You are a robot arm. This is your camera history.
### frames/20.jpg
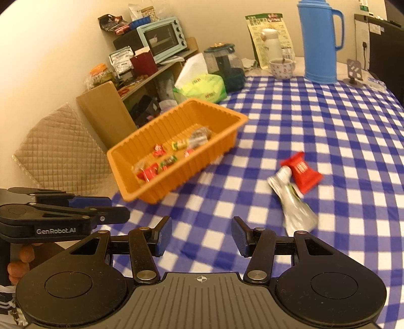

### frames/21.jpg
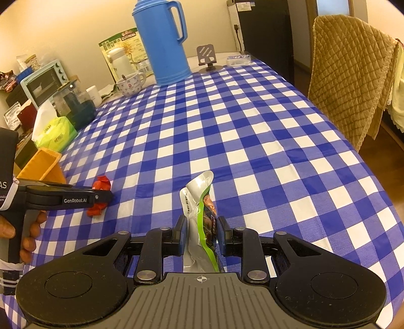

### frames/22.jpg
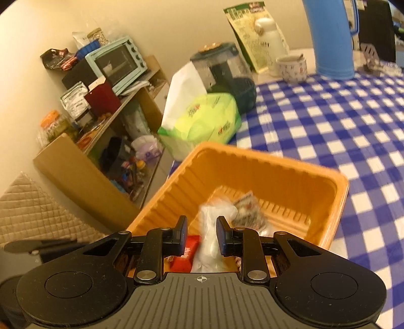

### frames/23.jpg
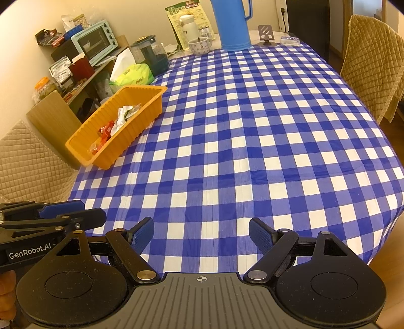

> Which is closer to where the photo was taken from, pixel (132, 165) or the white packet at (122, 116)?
Pretty sure it's pixel (132, 165).
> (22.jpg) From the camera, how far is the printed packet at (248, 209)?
22.3cm, roughly.
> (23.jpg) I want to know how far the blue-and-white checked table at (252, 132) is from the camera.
Roughly 36.2cm from the viewpoint.
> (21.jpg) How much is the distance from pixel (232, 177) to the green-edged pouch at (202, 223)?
13.3cm or so.
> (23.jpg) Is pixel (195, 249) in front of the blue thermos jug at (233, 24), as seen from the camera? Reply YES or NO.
YES
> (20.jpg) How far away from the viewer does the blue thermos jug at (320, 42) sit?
Around 40.4cm.
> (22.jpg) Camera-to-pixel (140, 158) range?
That's 98.1cm.
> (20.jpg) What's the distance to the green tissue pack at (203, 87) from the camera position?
51.2cm or so.
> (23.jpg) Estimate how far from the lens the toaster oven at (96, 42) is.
99.8cm from the camera.
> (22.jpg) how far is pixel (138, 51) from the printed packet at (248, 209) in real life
Looks like 123.4cm.
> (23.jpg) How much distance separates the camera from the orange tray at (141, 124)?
Roughly 43.6cm.
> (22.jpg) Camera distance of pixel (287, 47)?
That's 53.3cm.
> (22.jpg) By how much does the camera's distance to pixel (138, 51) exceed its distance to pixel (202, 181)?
About 71.2cm.
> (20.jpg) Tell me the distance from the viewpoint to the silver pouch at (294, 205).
Estimated at 24.7cm.
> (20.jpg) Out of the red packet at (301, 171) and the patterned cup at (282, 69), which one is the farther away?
The patterned cup is the farther one.
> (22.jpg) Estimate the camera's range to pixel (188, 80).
Around 31.4cm.
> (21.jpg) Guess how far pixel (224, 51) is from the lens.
It's about 110.1cm away.
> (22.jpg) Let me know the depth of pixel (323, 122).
Roughly 29.6cm from the viewpoint.
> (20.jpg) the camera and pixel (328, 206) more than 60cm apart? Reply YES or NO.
NO
